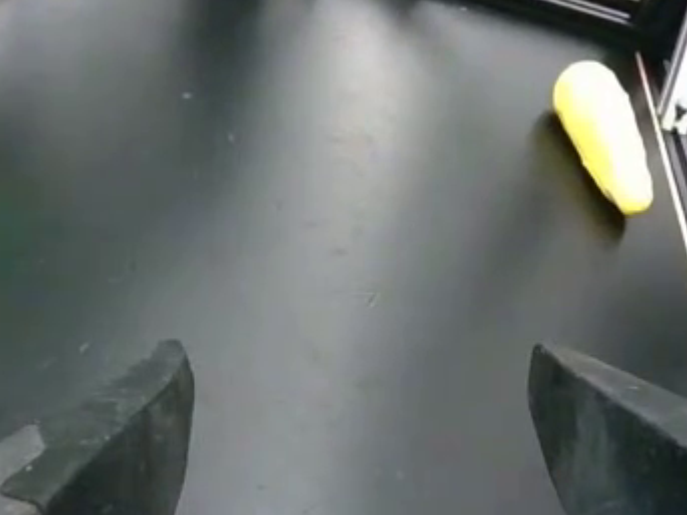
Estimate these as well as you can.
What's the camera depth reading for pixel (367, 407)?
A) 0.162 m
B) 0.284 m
B)
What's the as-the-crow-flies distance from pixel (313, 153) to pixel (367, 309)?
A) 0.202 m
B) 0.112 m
B)
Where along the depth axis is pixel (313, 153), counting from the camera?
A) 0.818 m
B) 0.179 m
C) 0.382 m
C)
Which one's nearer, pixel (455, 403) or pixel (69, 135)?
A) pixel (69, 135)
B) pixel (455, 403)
B)
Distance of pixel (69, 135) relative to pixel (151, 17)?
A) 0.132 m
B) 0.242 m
A)
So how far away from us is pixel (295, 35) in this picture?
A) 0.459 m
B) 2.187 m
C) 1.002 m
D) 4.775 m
A)
